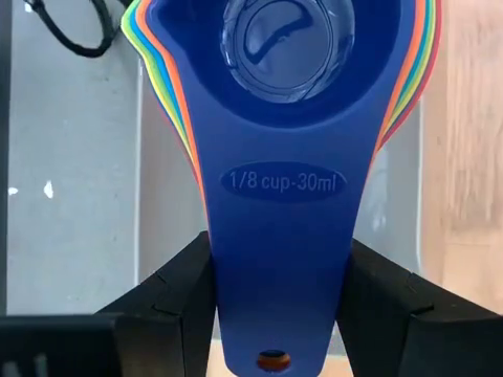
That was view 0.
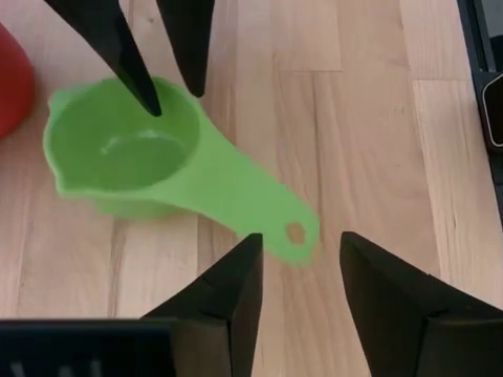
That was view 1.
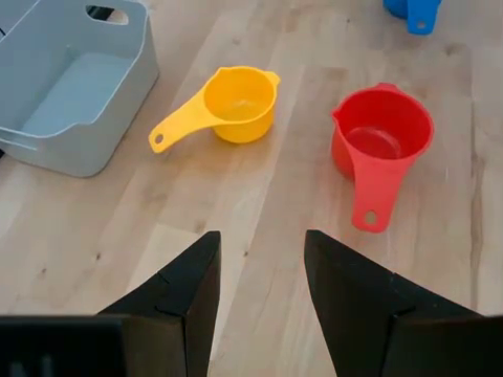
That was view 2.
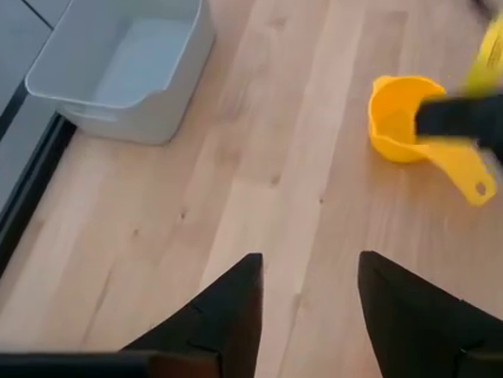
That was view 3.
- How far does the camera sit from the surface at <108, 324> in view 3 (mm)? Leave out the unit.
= 366
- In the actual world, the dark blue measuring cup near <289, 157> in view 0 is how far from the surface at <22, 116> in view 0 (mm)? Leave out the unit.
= 1606
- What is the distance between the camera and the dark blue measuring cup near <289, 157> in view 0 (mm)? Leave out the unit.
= 73
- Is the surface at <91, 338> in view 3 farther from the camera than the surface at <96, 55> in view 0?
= No.
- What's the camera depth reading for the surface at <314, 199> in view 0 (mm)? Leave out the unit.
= 77
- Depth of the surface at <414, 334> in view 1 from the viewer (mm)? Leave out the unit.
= 59
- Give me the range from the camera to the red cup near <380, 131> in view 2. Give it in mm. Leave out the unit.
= 355
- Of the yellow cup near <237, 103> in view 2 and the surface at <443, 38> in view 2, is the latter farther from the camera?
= Yes.
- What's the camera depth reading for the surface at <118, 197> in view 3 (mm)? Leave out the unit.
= 422
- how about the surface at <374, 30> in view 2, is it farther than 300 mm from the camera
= Yes.
